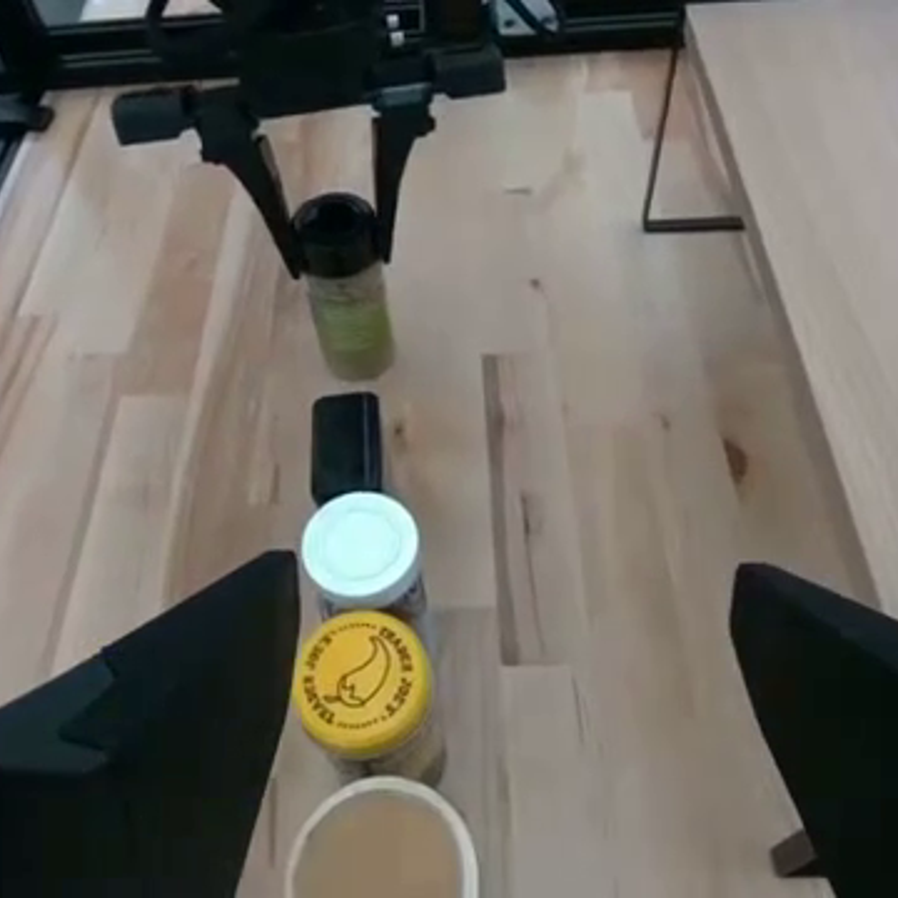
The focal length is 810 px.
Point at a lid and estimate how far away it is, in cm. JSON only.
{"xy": [360, 684], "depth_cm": 27.3}
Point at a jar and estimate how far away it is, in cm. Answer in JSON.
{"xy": [333, 223], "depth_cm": 41.5}
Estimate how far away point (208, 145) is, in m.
0.369
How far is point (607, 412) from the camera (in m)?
0.468
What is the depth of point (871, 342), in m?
0.296
